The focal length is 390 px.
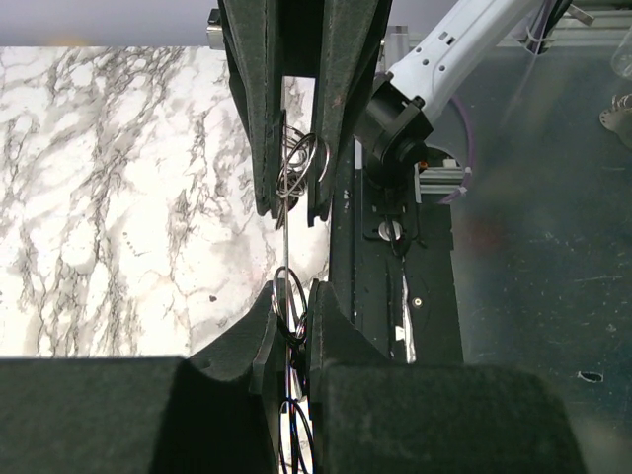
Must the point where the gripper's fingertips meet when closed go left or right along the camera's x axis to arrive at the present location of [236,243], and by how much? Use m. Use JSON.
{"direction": "left", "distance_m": 0.101}

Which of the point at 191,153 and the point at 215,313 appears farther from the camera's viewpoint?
the point at 191,153

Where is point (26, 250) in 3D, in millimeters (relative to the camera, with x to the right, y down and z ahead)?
(-391, 11, 511)

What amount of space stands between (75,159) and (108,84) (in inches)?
6.07

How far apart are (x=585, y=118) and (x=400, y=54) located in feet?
0.984

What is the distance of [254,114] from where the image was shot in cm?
12.7

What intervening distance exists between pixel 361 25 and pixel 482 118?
20.62 inches

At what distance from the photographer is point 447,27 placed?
1.276 feet

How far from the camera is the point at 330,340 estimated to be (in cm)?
8.8

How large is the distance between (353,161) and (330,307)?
0.467 metres

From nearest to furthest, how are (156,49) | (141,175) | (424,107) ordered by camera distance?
(424,107) → (141,175) → (156,49)

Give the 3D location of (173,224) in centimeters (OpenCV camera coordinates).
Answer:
(-19.6, -2.3, 51.9)

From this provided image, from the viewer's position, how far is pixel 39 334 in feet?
1.511

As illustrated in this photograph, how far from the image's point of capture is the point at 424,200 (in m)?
0.521

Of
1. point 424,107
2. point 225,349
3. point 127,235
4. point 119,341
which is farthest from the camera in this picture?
point 127,235

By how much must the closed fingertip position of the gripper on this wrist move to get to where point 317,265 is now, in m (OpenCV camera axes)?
(0.004, 0.010, 0.339)

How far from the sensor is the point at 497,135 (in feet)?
1.848

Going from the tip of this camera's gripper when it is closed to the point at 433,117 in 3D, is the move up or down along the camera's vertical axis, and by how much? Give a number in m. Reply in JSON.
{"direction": "up", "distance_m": 0.152}

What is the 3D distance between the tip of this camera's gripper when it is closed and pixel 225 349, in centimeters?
6.9

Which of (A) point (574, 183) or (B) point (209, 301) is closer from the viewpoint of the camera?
(B) point (209, 301)

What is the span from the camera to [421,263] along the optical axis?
1.580 ft

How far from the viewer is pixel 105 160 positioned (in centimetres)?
57.1

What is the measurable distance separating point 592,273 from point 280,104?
0.492 meters

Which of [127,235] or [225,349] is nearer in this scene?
[225,349]

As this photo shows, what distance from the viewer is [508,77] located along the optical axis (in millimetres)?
612

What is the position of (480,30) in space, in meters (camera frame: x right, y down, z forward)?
(0.158, -0.208, 0.375)

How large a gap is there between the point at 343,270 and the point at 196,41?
1.675 feet
